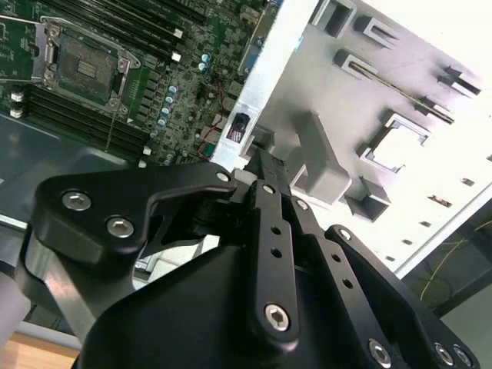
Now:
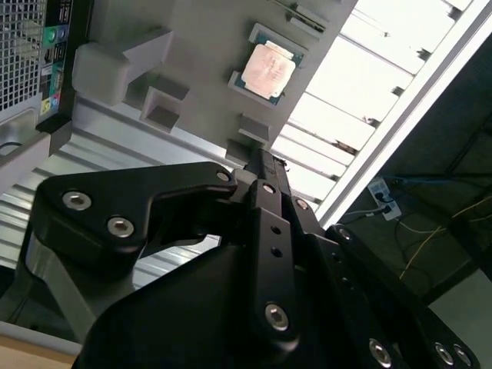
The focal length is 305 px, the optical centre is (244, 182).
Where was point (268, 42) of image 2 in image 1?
[401, 127]
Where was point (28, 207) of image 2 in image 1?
hidden
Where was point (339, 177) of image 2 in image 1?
[430, 224]
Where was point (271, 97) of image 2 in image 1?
[394, 167]
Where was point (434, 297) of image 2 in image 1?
[453, 306]
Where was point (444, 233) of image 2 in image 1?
[467, 244]
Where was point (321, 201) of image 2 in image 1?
[412, 243]
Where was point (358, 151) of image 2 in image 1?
[451, 204]
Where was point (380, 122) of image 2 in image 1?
[473, 182]
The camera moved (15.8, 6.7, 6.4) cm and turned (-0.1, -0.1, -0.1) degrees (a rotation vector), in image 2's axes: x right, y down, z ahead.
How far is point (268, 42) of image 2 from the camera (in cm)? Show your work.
Same point in image 1: (401, 127)
Lens distortion: small
With the camera's turn undone = (401, 127) rotated by (0.1, 0.1, 0.1) degrees = (402, 127)
Shift in x = 402 − 268 = 134 px
Pixels from centre = 402 − 244 = 158 px
Depth = (focal length × move right − pixels from centre × move ahead) ÷ shift = (305 × 15.8 − 158 × 6.4) ÷ 134 = (4819 − 1011.2) ÷ 134 = 3807.8 ÷ 134 = 28.4 cm
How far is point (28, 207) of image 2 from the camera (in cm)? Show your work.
Same point in image 1: hidden, so can't triangulate
Depth by eye ≈ 42.2 cm
